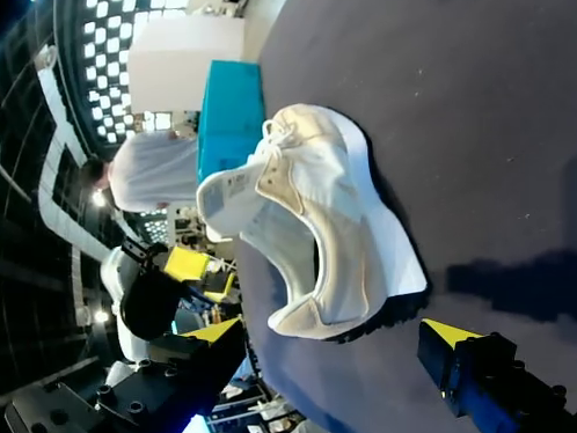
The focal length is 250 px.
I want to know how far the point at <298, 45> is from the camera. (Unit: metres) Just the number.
0.373
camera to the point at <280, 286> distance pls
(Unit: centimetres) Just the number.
48.9
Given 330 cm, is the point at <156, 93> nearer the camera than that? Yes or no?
no
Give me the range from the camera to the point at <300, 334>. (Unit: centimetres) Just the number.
16.2
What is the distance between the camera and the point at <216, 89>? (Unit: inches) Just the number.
20.5
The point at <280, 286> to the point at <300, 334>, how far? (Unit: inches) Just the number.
13.1
